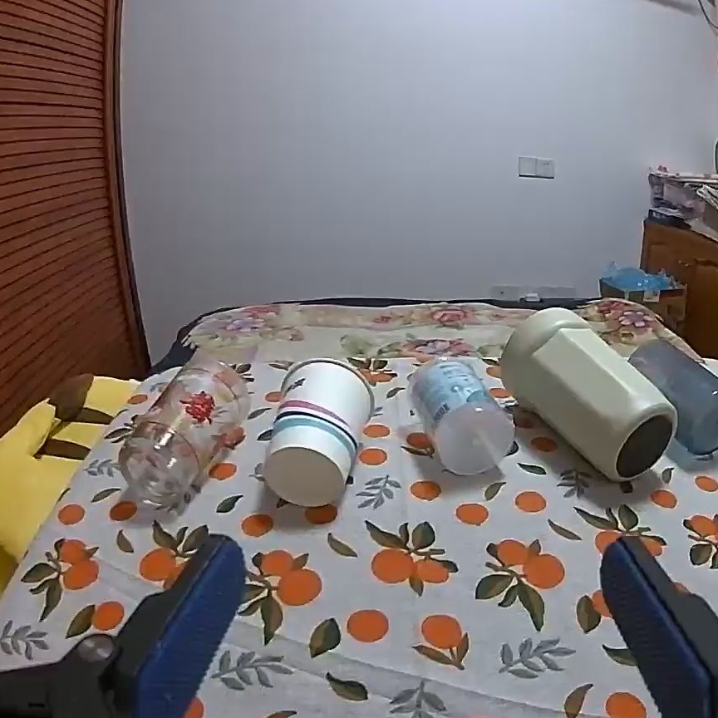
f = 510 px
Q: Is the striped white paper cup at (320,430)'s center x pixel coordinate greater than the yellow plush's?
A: yes
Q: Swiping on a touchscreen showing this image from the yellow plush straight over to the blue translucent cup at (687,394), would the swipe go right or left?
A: right
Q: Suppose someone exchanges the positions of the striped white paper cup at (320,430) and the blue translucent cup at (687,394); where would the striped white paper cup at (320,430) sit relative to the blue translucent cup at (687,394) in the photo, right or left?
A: right
